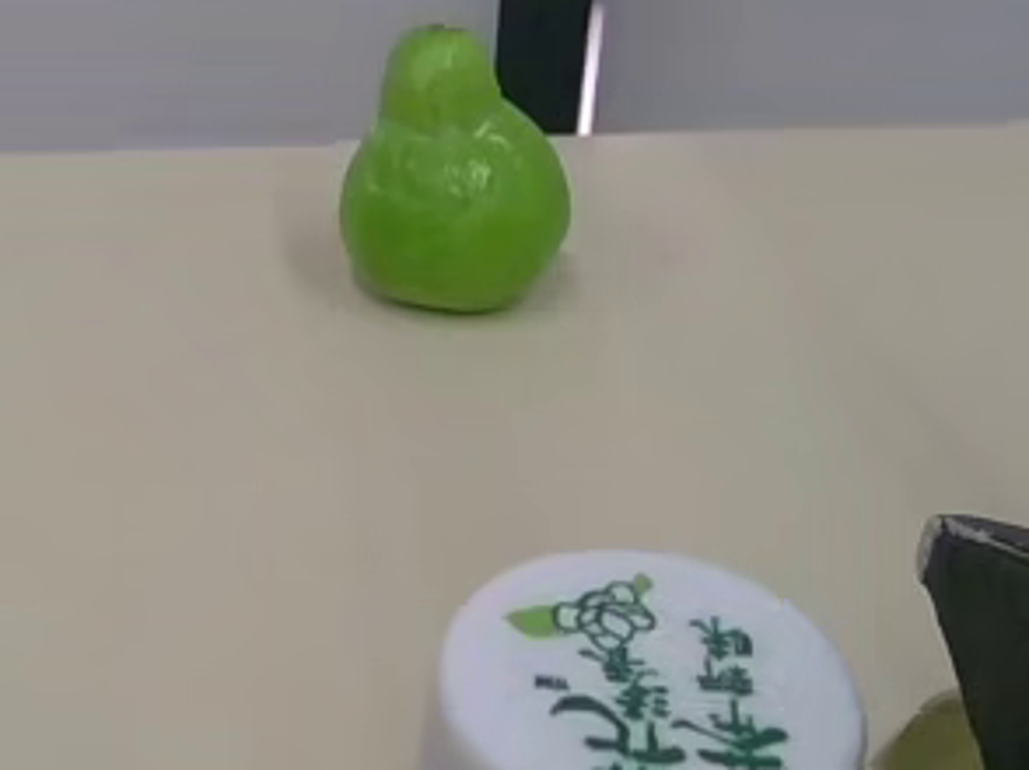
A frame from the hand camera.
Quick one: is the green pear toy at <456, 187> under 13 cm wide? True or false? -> true
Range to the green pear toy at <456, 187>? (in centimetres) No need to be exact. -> 42
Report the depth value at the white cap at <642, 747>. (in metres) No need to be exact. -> 0.09
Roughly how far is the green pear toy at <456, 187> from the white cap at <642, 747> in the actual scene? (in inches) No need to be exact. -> 14
